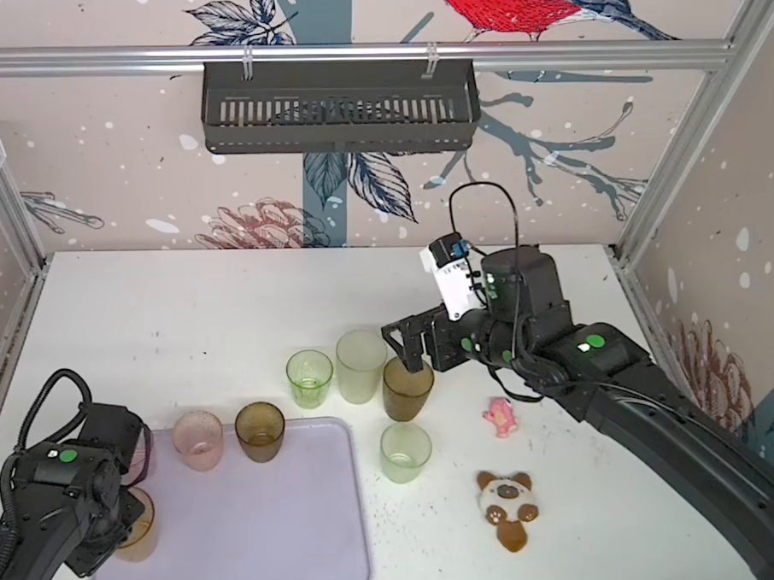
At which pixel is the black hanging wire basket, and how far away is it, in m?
(248, 106), 0.953 m
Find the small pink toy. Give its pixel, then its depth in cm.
(499, 412), 97.5 cm
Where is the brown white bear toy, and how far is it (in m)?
(509, 502), 0.876 m
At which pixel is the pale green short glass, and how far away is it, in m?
(404, 448), 0.941 m
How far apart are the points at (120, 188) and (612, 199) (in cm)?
92.5
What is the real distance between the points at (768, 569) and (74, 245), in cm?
117.3
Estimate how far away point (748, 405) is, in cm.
93.0
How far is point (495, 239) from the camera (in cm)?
125.1
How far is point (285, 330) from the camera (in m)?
1.10
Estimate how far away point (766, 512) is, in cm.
44.3
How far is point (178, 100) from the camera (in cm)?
100.9
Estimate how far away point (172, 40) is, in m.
0.94
